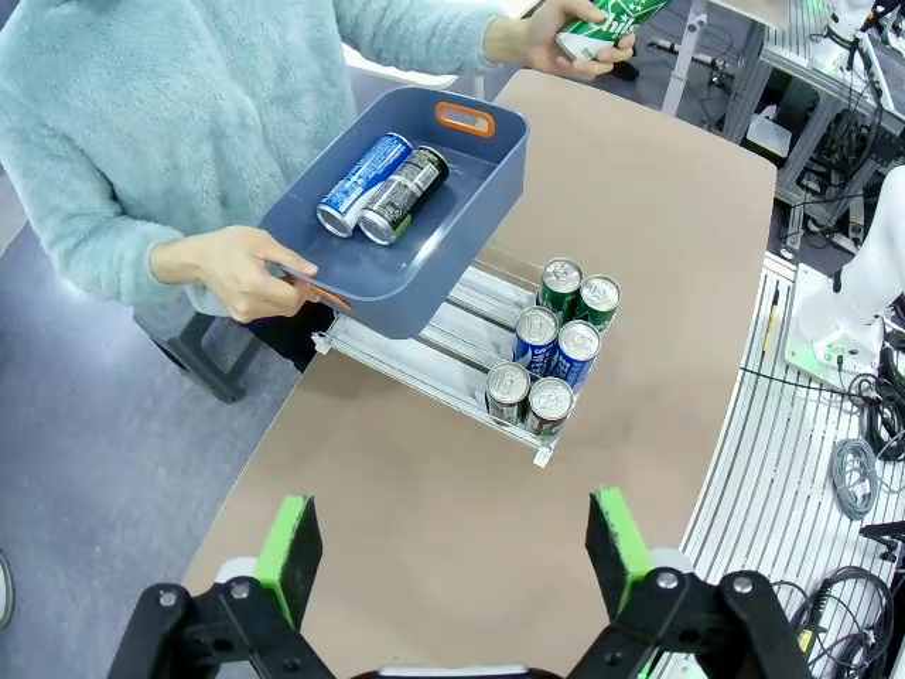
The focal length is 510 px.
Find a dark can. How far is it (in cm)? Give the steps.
Pixel: (388, 212)
Opposite edges: (386, 181), (418, 207)
Apparent span = √((418 − 386)² + (207 − 181)²) = 41 px
Actual span ≈ 4.5 cm
Depth = focal length × actual span / apparent span = 510 × 4.5 / 41 = 56.0 cm
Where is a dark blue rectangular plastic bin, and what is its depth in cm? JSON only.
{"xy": [410, 290], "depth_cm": 45.9}
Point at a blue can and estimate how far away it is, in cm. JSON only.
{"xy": [341, 205], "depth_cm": 52.8}
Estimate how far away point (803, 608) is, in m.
0.640
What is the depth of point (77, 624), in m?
1.335
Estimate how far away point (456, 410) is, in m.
0.707
